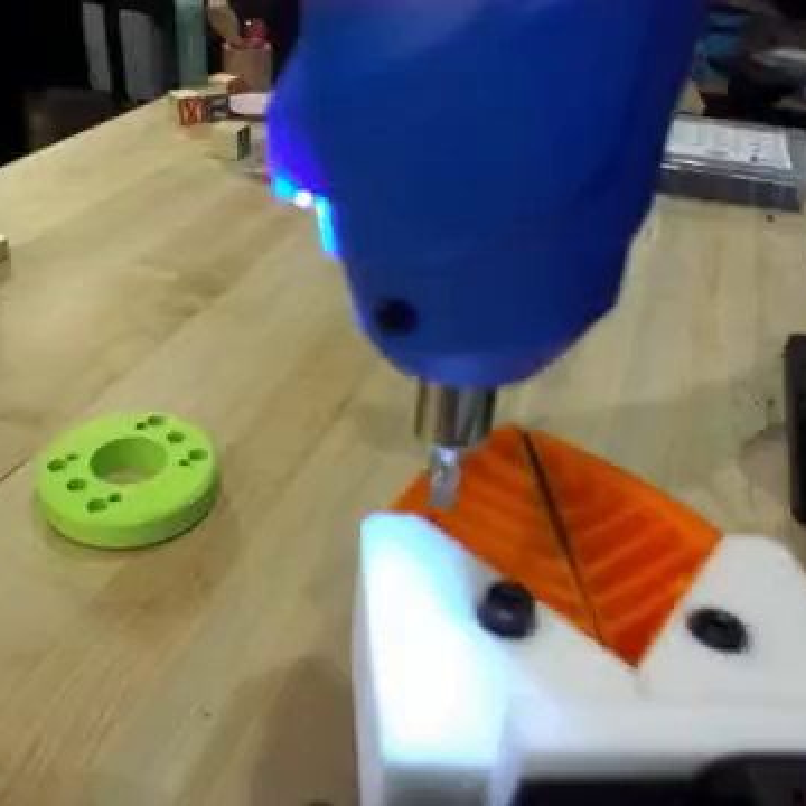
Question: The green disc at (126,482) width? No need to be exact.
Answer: 9 cm

